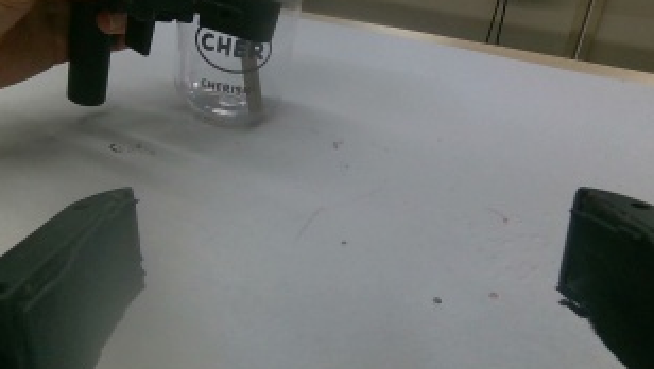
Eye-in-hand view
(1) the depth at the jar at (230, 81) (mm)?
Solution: 267 millimetres
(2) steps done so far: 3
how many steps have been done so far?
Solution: 3 steps
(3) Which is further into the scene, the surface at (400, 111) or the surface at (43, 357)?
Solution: the surface at (400, 111)
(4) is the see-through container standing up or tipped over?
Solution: it's standing upright on the table.
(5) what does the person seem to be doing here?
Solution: someone seems to be holding a black device over or next to a clear container on the table.
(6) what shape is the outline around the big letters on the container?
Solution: an oval
